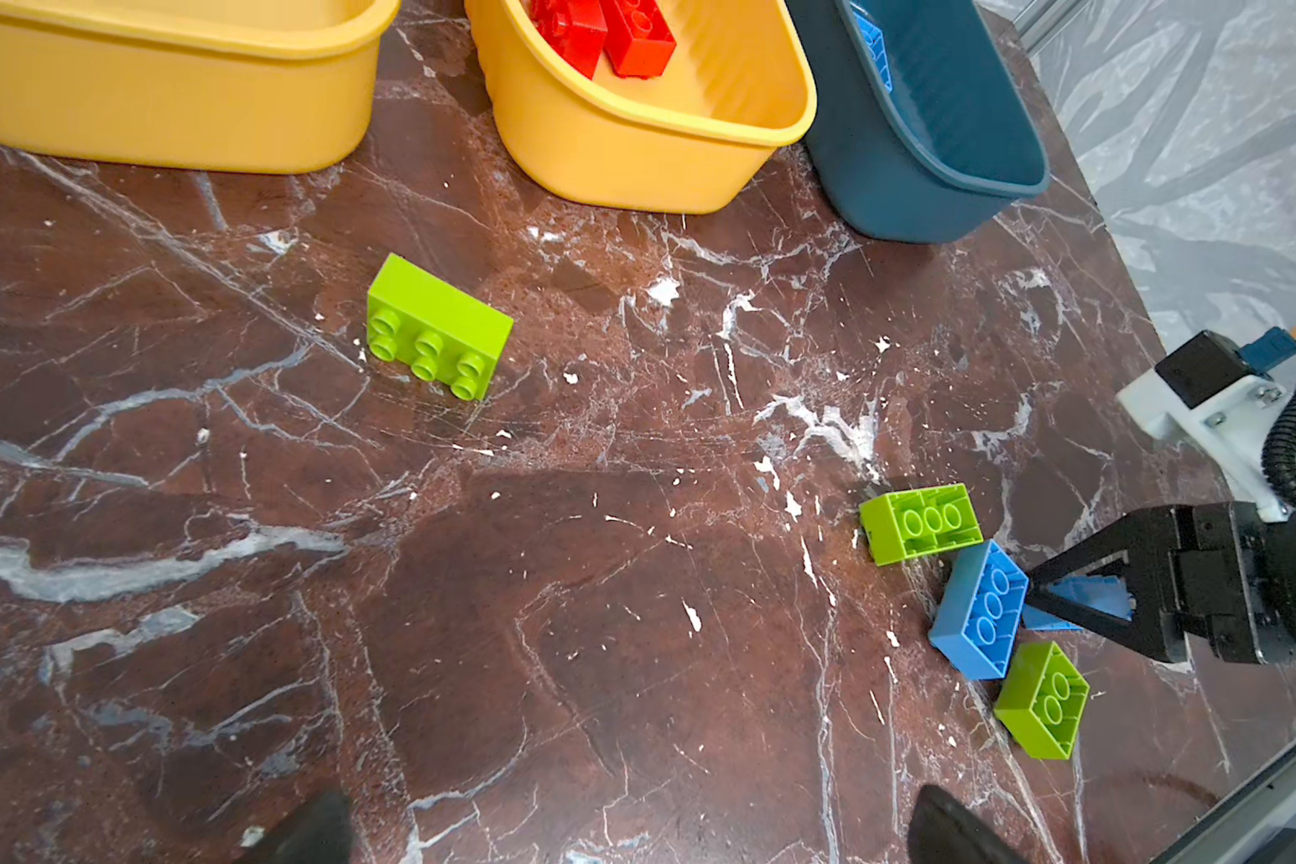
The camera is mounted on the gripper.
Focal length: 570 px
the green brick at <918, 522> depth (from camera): 29.4cm
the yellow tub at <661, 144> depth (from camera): 25.2cm
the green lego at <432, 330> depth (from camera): 20.4cm
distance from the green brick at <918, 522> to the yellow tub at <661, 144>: 21.3cm
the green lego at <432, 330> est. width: 3.4cm
